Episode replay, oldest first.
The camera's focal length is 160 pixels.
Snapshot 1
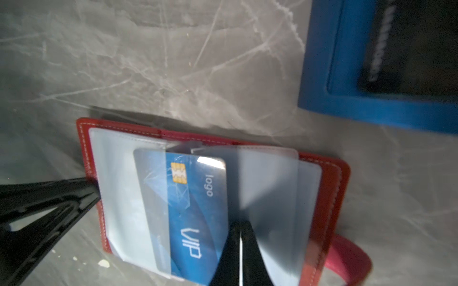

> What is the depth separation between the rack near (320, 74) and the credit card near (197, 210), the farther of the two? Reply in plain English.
Depth-wise, the credit card near (197, 210) exceeds the rack near (320, 74) by 1.3 inches.
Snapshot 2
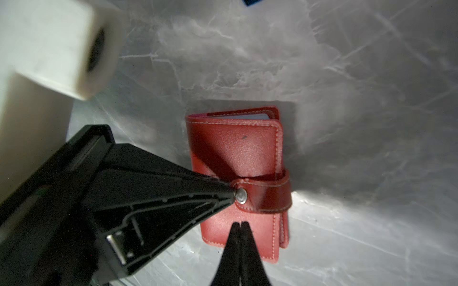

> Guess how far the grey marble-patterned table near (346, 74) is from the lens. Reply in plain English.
The photo places the grey marble-patterned table near (346, 74) at a depth of 3.5 inches.
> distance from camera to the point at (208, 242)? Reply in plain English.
From the viewpoint of this photo, the point at (208, 242) is 5.3 inches away.
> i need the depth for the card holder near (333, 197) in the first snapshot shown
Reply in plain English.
Seen from the camera, the card holder near (333, 197) in the first snapshot shown lies at a depth of 3.2 inches.
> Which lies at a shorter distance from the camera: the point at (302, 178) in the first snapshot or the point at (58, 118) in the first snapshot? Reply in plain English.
In the depth comparison of the point at (302, 178) in the first snapshot and the point at (58, 118) in the first snapshot, the closer one is the point at (302, 178) in the first snapshot.
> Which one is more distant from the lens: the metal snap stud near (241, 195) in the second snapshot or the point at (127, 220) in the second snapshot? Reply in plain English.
When the metal snap stud near (241, 195) in the second snapshot and the point at (127, 220) in the second snapshot are compared by camera distance, the farther is the metal snap stud near (241, 195) in the second snapshot.
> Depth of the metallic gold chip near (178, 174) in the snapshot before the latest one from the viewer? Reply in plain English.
The distance between the lens and the metallic gold chip near (178, 174) in the snapshot before the latest one is 3.5 inches.
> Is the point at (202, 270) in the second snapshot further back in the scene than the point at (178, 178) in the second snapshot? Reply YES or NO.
YES
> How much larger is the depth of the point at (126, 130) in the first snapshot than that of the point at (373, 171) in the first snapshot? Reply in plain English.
The additional distance from the camera to the point at (126, 130) in the first snapshot, beyond the point at (373, 171) in the first snapshot, is 0.9 inches.
